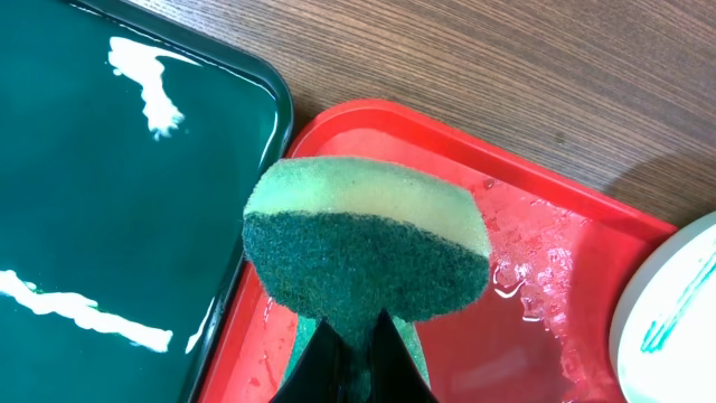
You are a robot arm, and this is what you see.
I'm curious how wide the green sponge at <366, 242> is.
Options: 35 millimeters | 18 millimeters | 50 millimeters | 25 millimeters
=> 50 millimeters
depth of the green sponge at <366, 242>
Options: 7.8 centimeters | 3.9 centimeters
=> 7.8 centimeters
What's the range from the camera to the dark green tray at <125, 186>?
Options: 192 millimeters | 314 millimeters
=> 192 millimeters
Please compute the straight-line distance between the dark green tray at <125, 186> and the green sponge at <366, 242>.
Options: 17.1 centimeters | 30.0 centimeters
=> 17.1 centimeters
